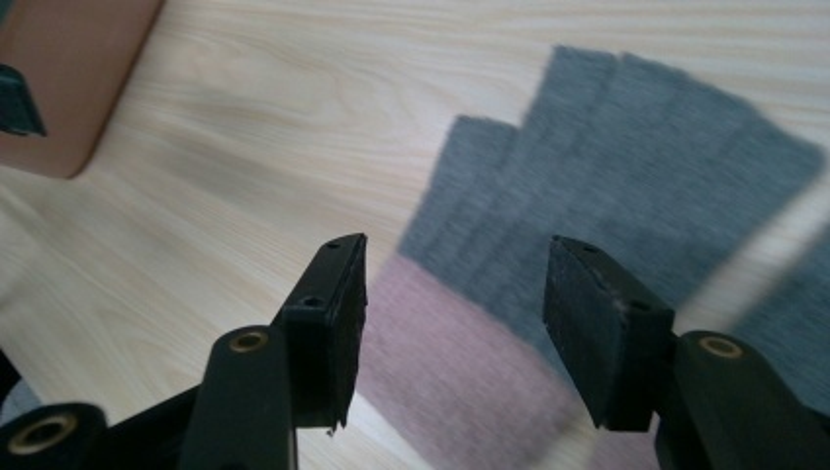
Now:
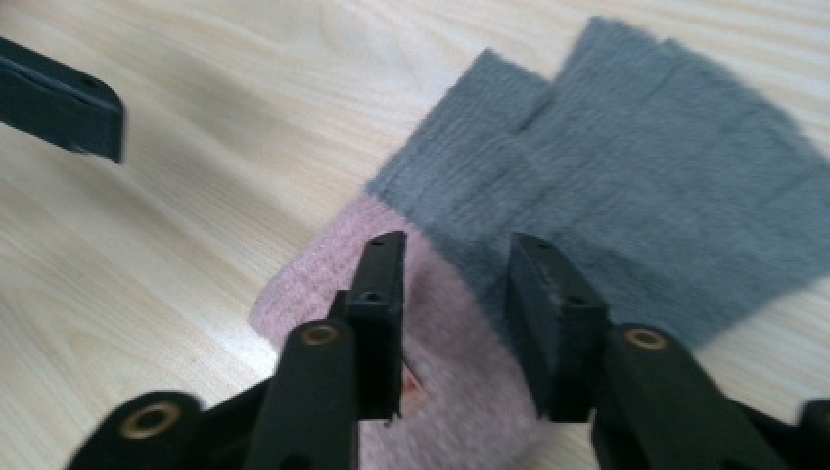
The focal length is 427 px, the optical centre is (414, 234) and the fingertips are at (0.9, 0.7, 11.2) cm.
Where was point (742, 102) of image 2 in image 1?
[698, 96]
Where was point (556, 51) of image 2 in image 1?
[531, 81]
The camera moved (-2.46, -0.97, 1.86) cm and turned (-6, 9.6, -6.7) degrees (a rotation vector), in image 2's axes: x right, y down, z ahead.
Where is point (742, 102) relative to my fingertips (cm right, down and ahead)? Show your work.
In image 1: (698, 96)
Lens distortion: small
Without the rotation = (698, 96) rotated by (6, -9.6, 6.7) degrees = (627, 89)
Disparity in x = 627 - 742 = -115 px
Pixels from centre = 627 - 414 = 213 px
Depth = (focal length × move right - pixels from centre × move ahead) / disparity = (427 × (-2.46) - 213 × 1.86) / (-115) = (-1050.42 - 396.18) / (-115) = -1446.6 / (-115) = 12.6 cm
Right of the camera = (x - centre x) × depth / focal length = (742 - 414) × 12.6 / 427 = 9.7 cm
Down from the camera = (y - centre y) × depth / focal length = (102 - 234) × 12.6 / 427 = -3.9 cm
Offset = (right, down, depth) - fingertips = (9.7, -3.9, 12.6) - (0.9, 0.7, 11.2) = (8.8, -4.6, 1.4) cm
Between the fingers? no
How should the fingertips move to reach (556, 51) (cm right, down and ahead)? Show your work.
In image 1: (531, 81)
Lens distortion: small
Without the rotation = (531, 81) rotated by (6, -9.6, 6.7) degrees = (480, 46)
Disparity in x = 480 - 556 = -76 px
Pixels from centre = 480 - 414 = 66 px
Depth = (focal length × move right - pixels from centre × move ahead) / disparity = (427 × (-2.46) - 66 × 1.86) / (-76) = (-1050.42 - 122.76) / (-76) = -1173.18 / (-76) = 15.4 cm
Right of the camera = (x - centre x) × depth / focal length = (556 - 414) × 15.4 / 427 = 5.1 cm
Down from the camera = (y - centre y) × depth / focal length = (51 - 234) × 15.4 / 427 = -6.6 cm
Offset = (right, down, depth) - fingertips = (5.1, -6.6, 15.4) - (0.9, 0.7, 11.2) = (4.2, -7.3, 4.2) cm
Between the fingers? no
